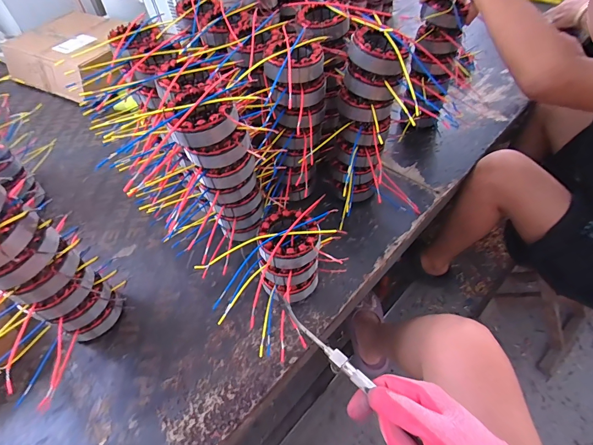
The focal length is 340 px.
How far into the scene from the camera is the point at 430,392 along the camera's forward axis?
0.29 metres

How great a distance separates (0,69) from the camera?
105.8cm

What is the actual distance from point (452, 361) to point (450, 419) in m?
0.19

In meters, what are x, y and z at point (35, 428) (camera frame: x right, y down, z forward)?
(-0.329, 0.260, 0.431)

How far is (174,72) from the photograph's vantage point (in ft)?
1.50

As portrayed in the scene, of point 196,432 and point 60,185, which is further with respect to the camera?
point 60,185

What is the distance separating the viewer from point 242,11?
0.58 meters

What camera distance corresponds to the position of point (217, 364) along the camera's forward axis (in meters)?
0.47

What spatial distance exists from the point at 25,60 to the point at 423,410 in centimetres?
124.8

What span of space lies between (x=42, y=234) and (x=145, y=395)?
0.787 ft

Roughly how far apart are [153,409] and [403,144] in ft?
2.13

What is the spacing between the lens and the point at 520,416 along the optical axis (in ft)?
1.33

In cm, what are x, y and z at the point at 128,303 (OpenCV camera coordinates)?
(-26.3, 12.6, 53.3)

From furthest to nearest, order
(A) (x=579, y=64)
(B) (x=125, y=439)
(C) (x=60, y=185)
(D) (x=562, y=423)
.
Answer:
(D) (x=562, y=423)
(C) (x=60, y=185)
(A) (x=579, y=64)
(B) (x=125, y=439)

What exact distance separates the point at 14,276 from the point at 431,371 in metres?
0.52

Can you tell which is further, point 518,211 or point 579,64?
point 518,211

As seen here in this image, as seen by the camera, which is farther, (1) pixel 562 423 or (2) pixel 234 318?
(1) pixel 562 423

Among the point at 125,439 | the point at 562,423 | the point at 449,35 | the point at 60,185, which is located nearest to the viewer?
the point at 125,439

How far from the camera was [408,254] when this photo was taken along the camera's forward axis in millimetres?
888

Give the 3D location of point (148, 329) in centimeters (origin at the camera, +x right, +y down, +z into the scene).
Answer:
(-22.1, 16.1, 51.3)

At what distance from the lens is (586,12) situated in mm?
851

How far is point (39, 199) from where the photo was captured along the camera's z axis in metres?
0.71

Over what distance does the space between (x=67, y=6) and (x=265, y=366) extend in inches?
60.52
